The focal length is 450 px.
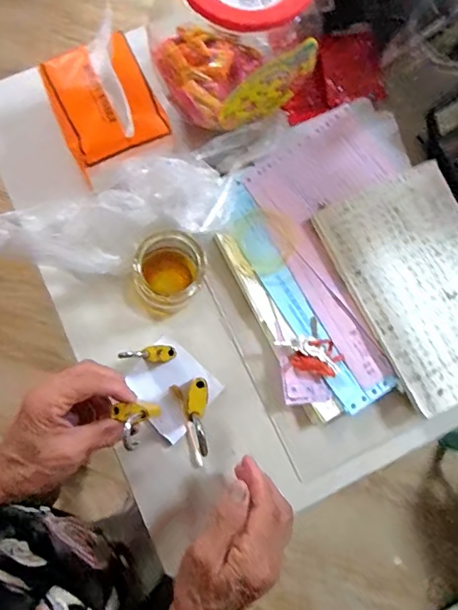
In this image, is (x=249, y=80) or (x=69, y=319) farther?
(x=69, y=319)

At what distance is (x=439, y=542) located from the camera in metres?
1.230

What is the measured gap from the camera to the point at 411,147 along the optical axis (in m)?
0.483

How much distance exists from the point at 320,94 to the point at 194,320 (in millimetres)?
269

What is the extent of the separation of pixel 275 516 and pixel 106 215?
0.946 feet

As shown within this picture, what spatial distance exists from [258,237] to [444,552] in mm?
1136

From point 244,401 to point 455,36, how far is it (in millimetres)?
399

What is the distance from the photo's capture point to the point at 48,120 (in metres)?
0.426

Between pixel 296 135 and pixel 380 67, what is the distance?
119 mm

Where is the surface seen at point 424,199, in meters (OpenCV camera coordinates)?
(0.182, -0.102, 0.454)

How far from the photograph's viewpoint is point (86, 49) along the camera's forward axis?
0.378 meters

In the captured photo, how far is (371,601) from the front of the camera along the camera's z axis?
3.970ft

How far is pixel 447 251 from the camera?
456 millimetres

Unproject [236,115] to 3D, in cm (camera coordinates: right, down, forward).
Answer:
(0.5, -17.4, 40.5)

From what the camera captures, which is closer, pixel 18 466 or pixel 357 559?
pixel 18 466

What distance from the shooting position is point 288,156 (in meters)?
0.444

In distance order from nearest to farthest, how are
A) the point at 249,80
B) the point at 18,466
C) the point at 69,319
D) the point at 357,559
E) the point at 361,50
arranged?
1. the point at 18,466
2. the point at 249,80
3. the point at 69,319
4. the point at 361,50
5. the point at 357,559

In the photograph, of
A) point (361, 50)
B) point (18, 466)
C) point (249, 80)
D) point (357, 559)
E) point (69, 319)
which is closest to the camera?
point (18, 466)

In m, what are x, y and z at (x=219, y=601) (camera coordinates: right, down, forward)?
(-0.009, 0.205, 0.335)

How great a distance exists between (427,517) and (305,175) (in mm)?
1105

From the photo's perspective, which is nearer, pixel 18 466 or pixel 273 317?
pixel 18 466

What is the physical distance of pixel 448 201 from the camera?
1.517 feet

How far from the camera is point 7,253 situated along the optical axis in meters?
1.242
